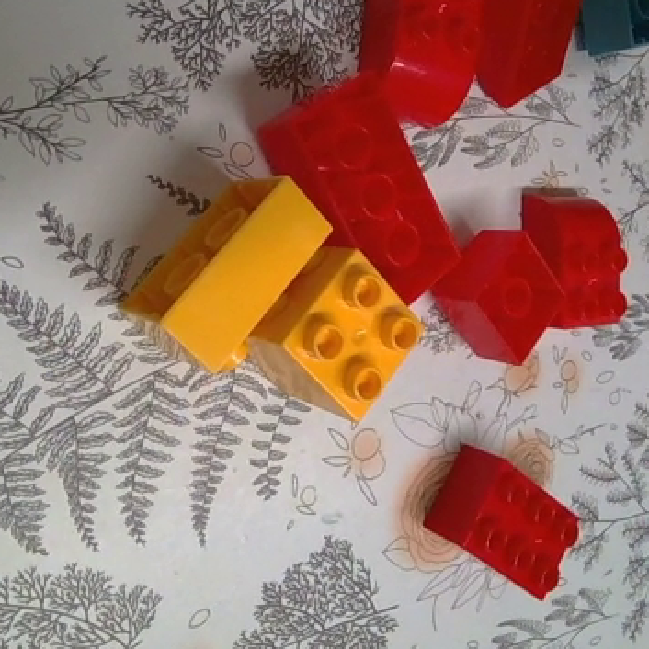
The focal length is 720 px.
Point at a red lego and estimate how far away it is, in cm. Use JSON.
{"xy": [489, 510], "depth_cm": 23.0}
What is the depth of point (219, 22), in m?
0.20
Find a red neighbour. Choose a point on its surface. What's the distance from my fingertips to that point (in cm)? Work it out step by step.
Where the fingertips would meet: pixel (312, 496), depth ≈ 9.4 cm
Red neighbour: pixel (421, 13), depth ≈ 20.9 cm
Forward = object depth - fingertip depth = 20.9 - 9.4 = 11.5 cm
Right of the fingertips ≈ 3.4 cm
Down from the fingertips ≈ -9.9 cm
Straight-line distance = √(forward² + right² + down²) = √(11.5² + 3.4² + (-9.9)²) = 15.6 cm
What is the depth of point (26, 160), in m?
0.17
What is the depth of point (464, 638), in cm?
25.2
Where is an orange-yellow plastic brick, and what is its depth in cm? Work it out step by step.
Position in the image: (216, 284)
Edges: (175, 341), (290, 179)
Apparent size = √((290 - 175)² + (341 - 179)²) = 199 px
True size ≈ 4.7 cm
Distance from the camera = focal length · true size / apparent size = 720 · 4.7 / 199 = 17.0 cm
